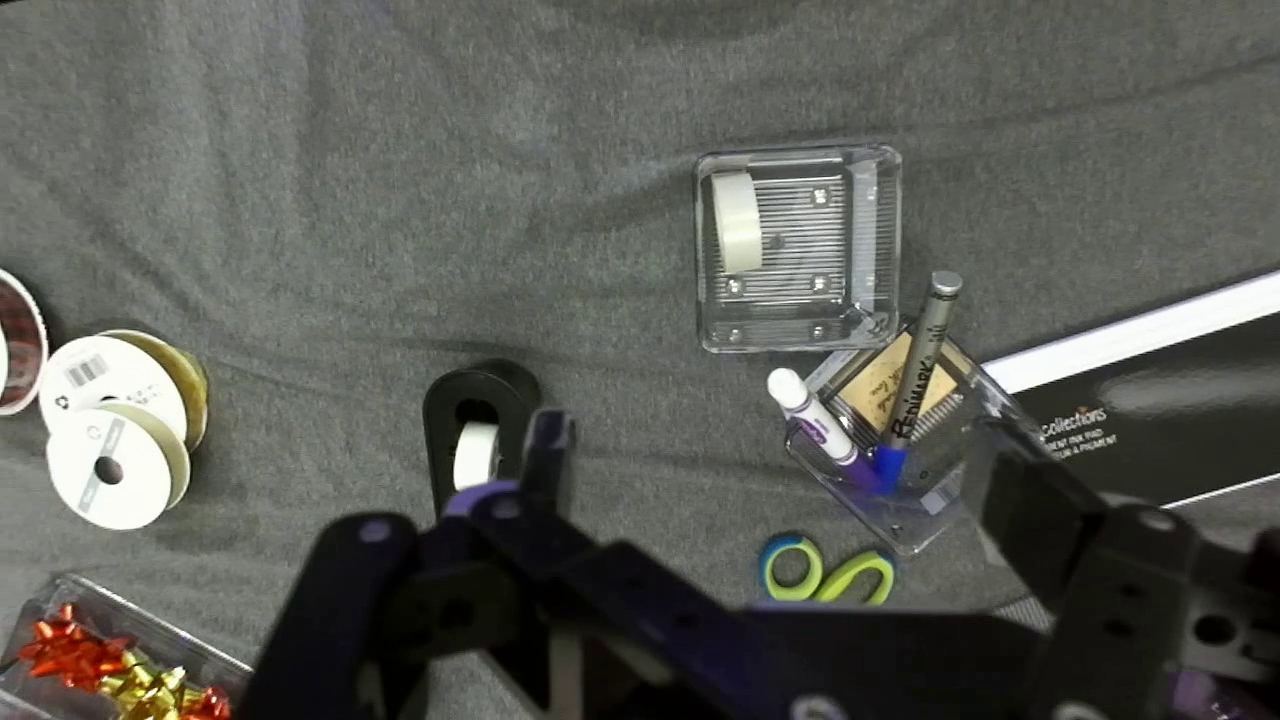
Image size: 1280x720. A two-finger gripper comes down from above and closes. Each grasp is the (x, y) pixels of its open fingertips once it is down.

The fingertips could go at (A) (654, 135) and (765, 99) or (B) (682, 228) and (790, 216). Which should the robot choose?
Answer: B

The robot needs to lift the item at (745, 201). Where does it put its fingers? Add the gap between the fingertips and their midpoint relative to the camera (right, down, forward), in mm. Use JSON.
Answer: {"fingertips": [[681, 209], [790, 232]], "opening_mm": 63, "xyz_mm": [54, -81, 417]}

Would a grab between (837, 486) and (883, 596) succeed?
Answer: No

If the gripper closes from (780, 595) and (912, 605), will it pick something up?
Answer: No

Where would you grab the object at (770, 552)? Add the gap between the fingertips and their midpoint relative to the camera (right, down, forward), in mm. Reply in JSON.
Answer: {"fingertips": [[804, 600], [812, 524]], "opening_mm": 58, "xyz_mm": [113, 135, 497]}

